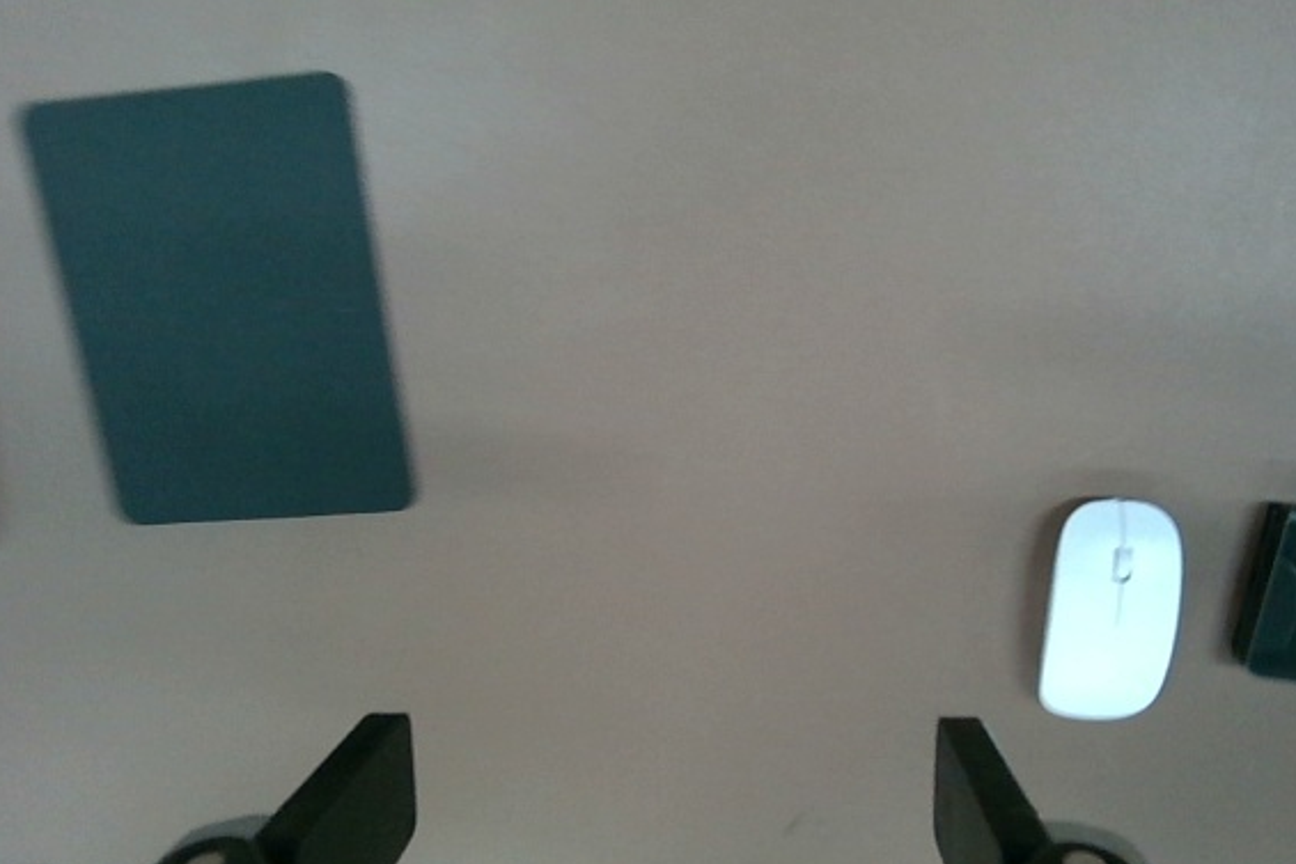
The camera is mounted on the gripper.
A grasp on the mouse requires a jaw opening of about 5.7 centimeters.
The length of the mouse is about 10.6 centimeters.
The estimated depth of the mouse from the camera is 40.0 centimeters.
